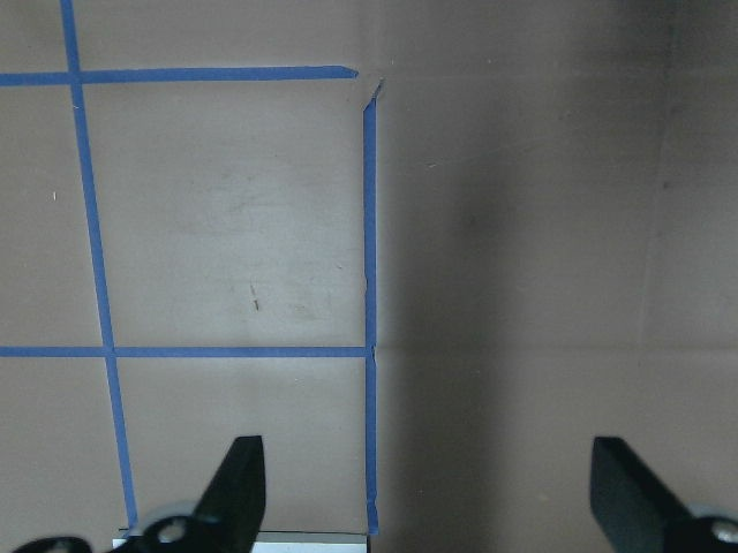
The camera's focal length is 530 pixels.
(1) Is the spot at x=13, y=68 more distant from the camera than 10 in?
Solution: yes
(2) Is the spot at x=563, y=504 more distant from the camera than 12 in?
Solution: yes
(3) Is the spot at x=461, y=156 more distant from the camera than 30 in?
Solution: no
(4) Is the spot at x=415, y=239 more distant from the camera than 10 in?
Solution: yes
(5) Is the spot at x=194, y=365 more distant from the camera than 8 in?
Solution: yes
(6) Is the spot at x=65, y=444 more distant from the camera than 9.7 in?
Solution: yes
